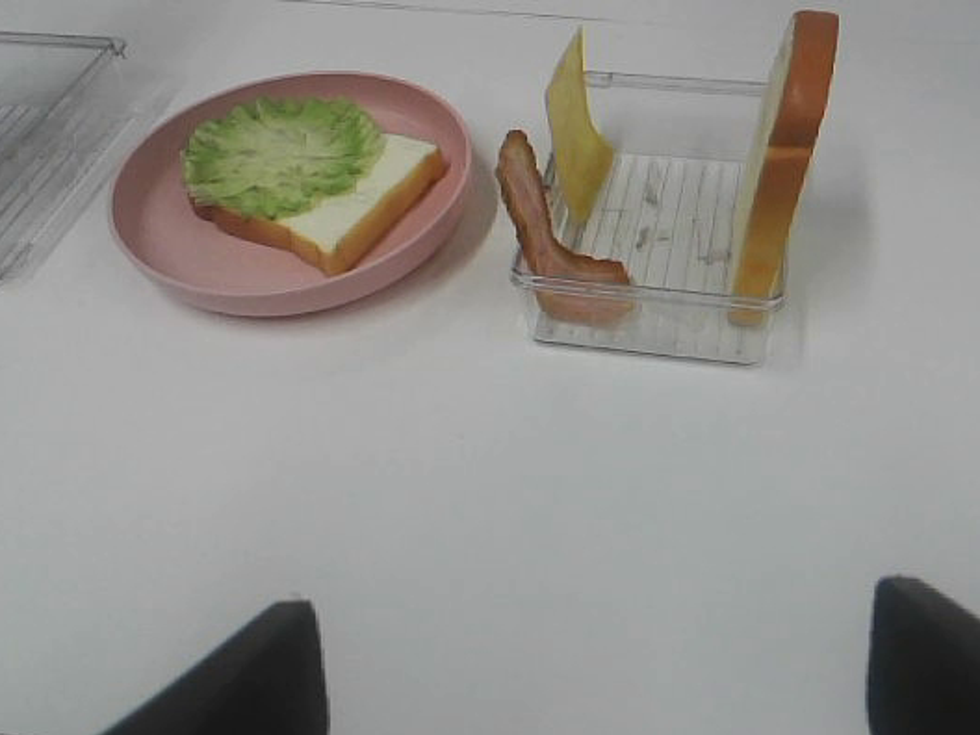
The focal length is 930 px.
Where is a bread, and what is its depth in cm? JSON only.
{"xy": [771, 180], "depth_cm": 41.8}
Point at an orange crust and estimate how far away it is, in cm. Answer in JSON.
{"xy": [258, 231], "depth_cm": 52.3}
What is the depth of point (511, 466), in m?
0.432
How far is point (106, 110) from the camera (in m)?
0.631
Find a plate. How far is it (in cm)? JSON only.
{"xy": [214, 270], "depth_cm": 51.8}
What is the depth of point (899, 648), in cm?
11.0
